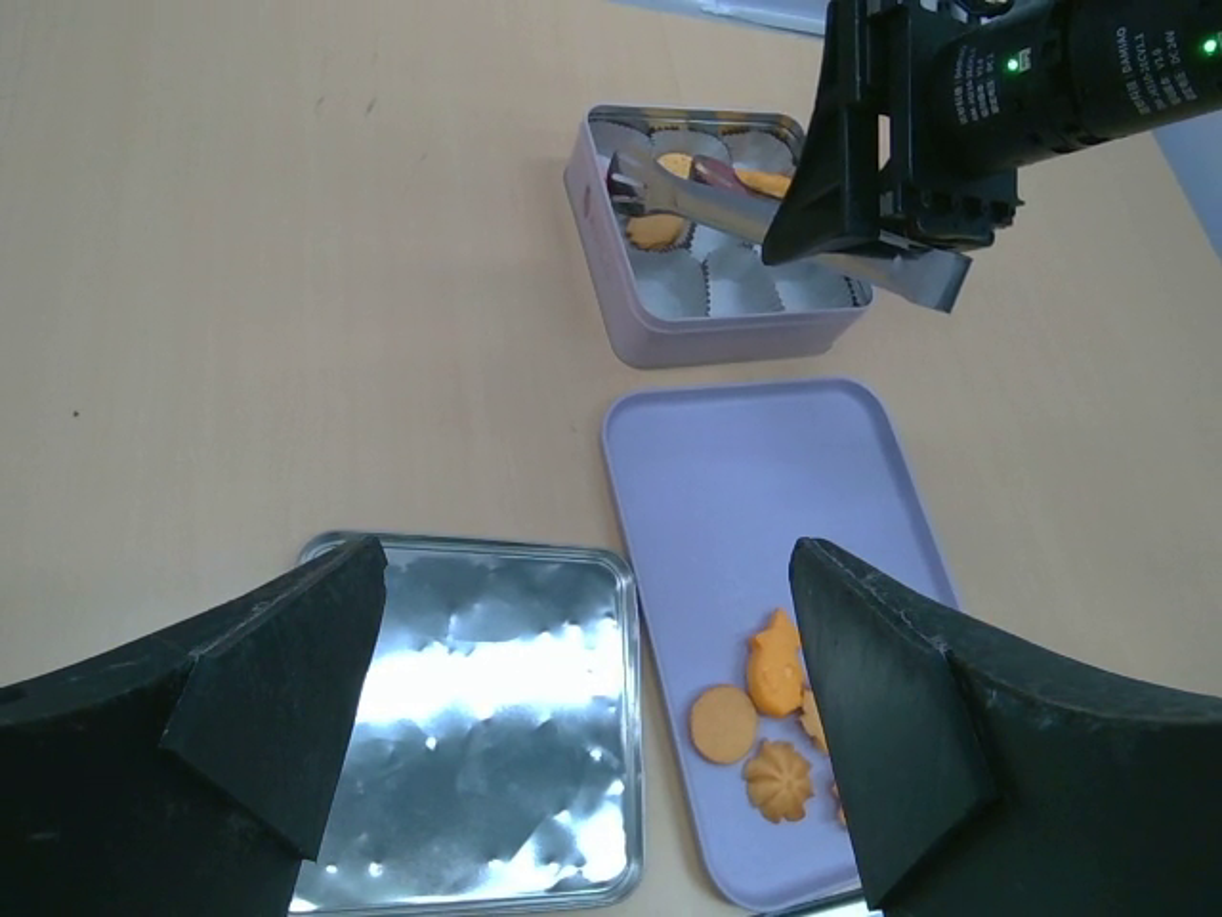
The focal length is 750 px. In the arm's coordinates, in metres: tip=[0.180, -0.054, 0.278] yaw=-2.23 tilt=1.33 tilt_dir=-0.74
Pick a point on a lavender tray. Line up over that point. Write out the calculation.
Lavender tray: pixel (745, 469)
Where the gripper would land: (461, 709)
Offset right in the image ~ 0.173 m
Offset up in the image ~ 0.157 m
Image right, in the arm's axes = (cos(yaw), sin(yaw)) = (cos(-2.23), sin(-2.23)) = (-0.612, -0.790)
Image up, in the arm's axes = (-sin(yaw), cos(yaw)) = (0.790, -0.612)
Move = offset right * image right + offset up * image up = 0.173 * (-0.612, -0.790) + 0.157 * (0.790, -0.612) = (0.018, -0.233) m
Target = tip + move = (0.180, -0.054) + (0.018, -0.233) = (0.198, -0.287) m
Length of the move = sqrt(0.018**2 + (-0.233)**2) = 0.234 m
Lined up before moving (within 0.02 m)? 0.234 >= 0.02, so no
